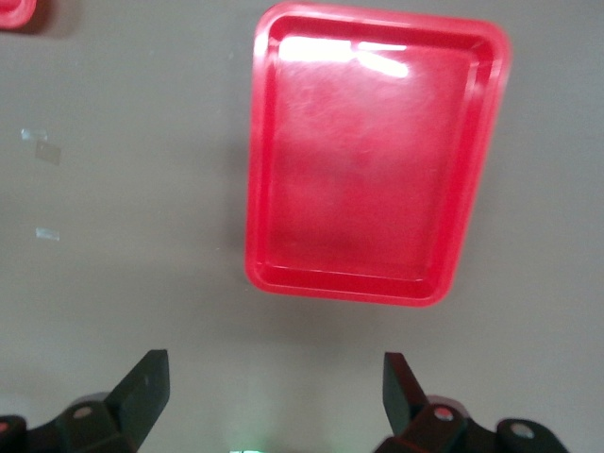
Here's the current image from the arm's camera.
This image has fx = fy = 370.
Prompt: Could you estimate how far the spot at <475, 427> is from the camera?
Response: The depth is 0.106 m.

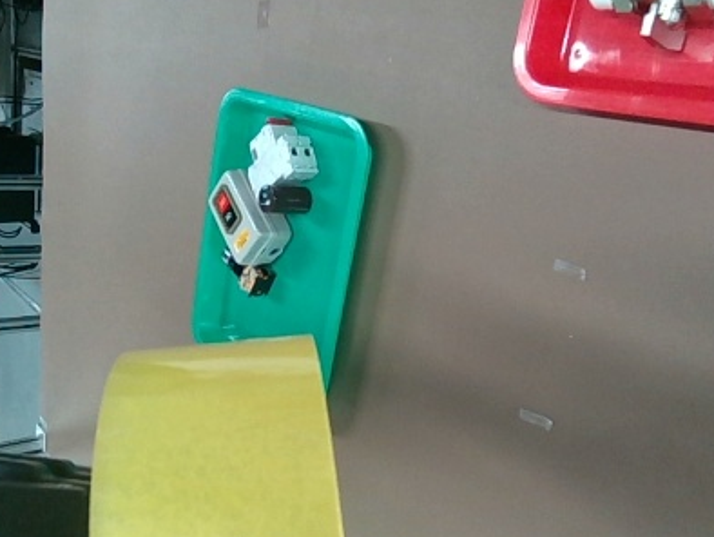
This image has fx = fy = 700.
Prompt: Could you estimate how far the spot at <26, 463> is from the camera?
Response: The depth is 0.210 m.

